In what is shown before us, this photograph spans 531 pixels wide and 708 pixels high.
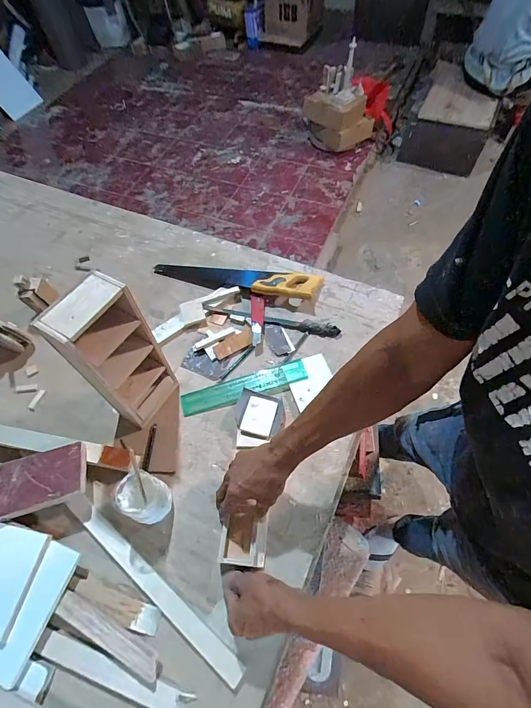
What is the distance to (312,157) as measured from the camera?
2083 mm

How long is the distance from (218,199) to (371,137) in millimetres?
984

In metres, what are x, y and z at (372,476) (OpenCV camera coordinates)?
(0.225, 0.259, 0.735)

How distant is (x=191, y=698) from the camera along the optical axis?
0.459 meters

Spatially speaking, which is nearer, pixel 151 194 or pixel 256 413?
pixel 256 413

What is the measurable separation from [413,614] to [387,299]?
0.609 m

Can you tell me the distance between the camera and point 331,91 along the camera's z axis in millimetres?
1935

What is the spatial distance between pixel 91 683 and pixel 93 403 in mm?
430

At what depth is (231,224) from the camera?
6.183 ft

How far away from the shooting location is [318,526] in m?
0.567

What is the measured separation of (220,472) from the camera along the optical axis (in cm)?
61.5

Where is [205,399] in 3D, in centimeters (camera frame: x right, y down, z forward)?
(-12.0, 9.1, 69.1)

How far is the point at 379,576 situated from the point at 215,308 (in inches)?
40.24

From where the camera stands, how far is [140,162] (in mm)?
2373

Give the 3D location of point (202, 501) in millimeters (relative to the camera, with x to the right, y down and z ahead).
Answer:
(-107, 250, 591)

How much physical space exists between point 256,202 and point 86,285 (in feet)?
5.412

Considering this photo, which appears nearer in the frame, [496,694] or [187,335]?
[496,694]

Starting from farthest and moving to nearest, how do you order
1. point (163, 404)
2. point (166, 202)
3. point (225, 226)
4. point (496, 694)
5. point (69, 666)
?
point (166, 202) > point (225, 226) > point (163, 404) > point (69, 666) > point (496, 694)

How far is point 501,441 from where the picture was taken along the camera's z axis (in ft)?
0.968

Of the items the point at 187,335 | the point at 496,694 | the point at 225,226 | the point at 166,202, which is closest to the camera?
the point at 496,694

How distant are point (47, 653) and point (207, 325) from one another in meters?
0.595

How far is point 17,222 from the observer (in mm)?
1069

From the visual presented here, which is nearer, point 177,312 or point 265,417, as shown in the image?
point 265,417
